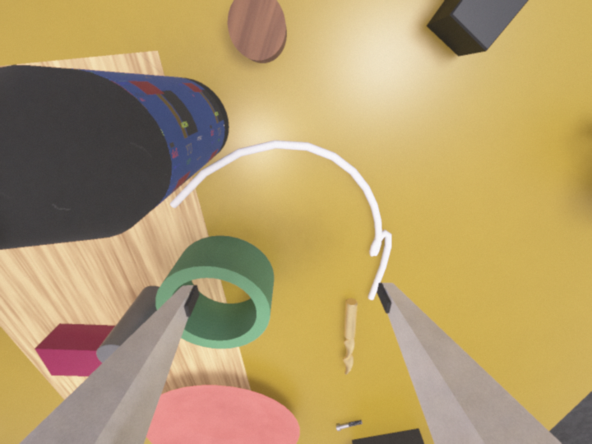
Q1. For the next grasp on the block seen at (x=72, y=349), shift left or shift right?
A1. Easy: left.

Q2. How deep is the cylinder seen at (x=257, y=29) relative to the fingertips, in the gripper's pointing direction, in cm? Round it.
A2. The cylinder seen at (x=257, y=29) is 7cm ahead.

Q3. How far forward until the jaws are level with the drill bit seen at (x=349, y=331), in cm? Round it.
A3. The drill bit seen at (x=349, y=331) is 8cm ahead.

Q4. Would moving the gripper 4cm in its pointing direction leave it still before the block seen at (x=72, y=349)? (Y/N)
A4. Y.

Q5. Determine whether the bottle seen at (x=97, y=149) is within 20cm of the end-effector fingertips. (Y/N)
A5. Y.

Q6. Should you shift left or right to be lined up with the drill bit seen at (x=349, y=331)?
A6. That's right.

